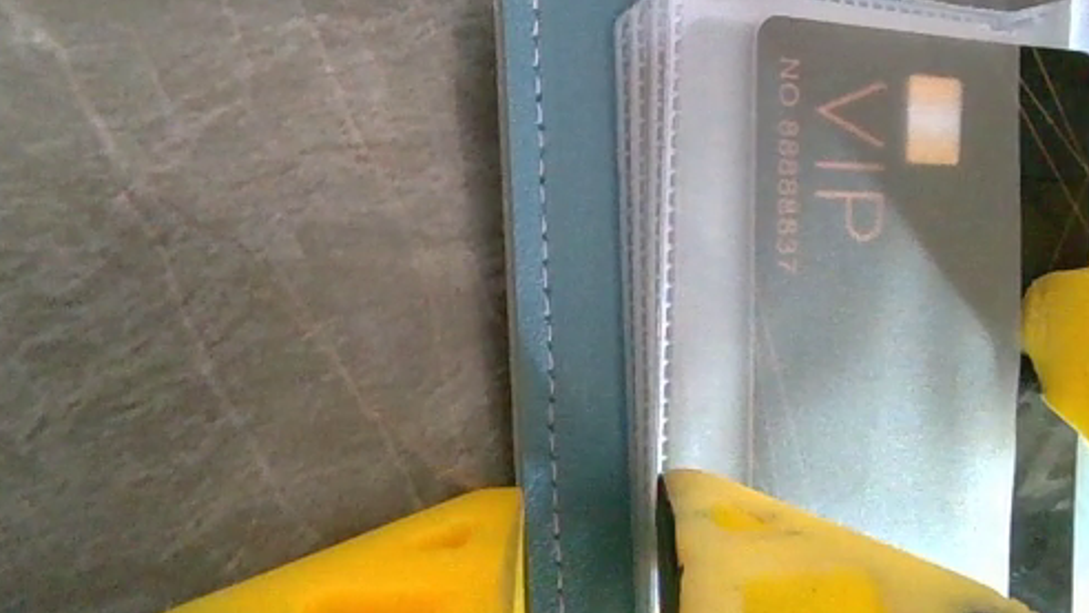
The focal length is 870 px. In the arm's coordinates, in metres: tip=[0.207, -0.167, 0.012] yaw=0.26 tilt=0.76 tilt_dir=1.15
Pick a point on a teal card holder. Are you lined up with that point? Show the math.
Teal card holder: pixel (556, 333)
Where the gripper would land if lowered vertically: (604, 523)
Gap right in the image ≈ -0.007 m
Gap up in the image ≈ 0.020 m
Image right, in the arm's axes = (cos(yaw), sin(yaw)) = (cos(0.26), sin(0.26)) = (0.966, 0.257)
Image up, in the arm's axes = (-sin(yaw), cos(yaw)) = (-0.257, 0.966)
Move = gap right * image right + gap up * image up = -0.007 * (0.966, 0.257) + 0.020 * (-0.257, 0.966) = (-0.012, 0.018) m
Target = tip + move = (0.207, -0.167) + (-0.012, 0.018) = (0.195, -0.149) m
Distance to move = sqrt((-0.012)^2 + 0.018^2) = 0.022 m
Lined up (within 0.02 m)? 0.022 >= 0.02, so no
